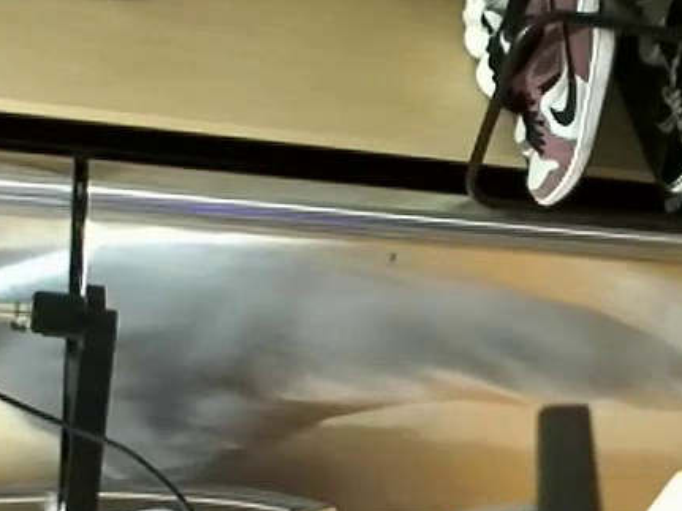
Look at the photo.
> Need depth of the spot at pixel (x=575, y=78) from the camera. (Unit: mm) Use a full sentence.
The range from the camera to the spot at pixel (x=575, y=78) is 1448 millimetres.
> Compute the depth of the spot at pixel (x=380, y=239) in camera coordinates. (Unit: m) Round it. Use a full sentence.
The spot at pixel (x=380, y=239) lies at roughly 1.62 metres from the camera.
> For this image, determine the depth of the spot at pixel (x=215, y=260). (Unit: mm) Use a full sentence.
The spot at pixel (x=215, y=260) is at a depth of 1652 millimetres.
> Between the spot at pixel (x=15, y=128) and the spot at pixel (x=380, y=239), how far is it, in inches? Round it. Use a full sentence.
Going straight from the spot at pixel (x=380, y=239) to the spot at pixel (x=15, y=128) covers 19 inches.
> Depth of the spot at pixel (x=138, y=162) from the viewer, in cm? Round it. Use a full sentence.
Looking through the camera, the spot at pixel (x=138, y=162) is about 160 centimetres away.
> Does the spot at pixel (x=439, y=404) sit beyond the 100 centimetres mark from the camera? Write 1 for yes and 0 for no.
1
